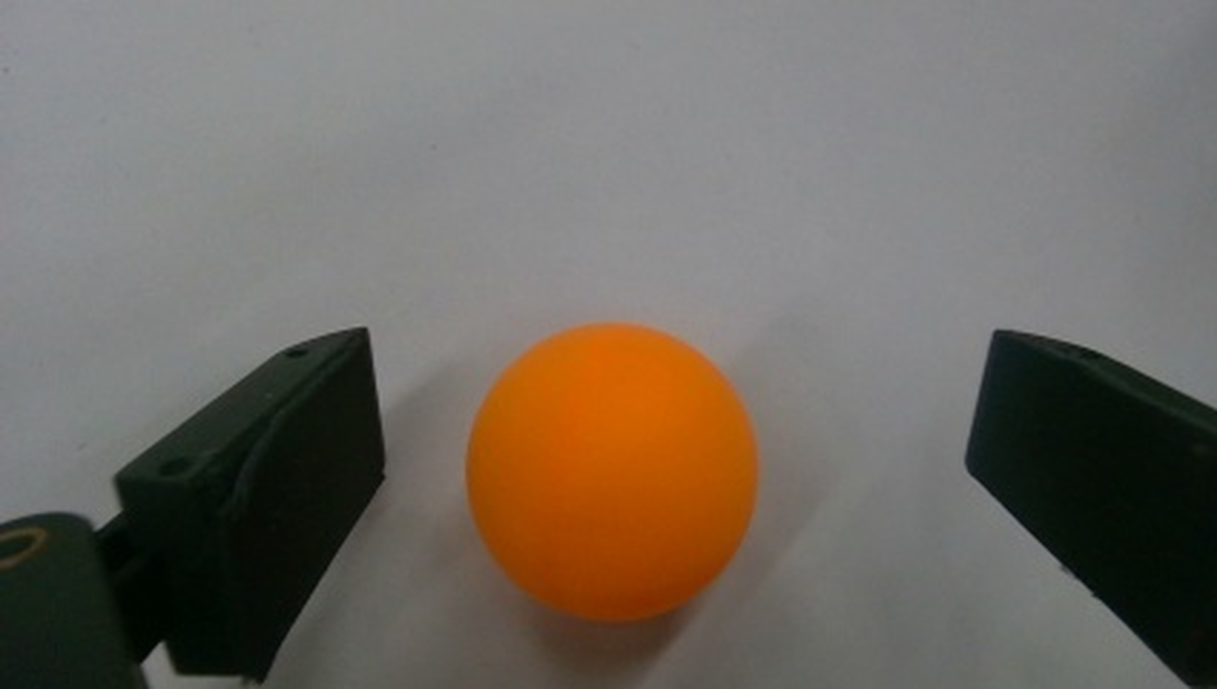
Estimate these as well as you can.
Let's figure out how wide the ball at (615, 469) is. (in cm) 3.9 centimeters
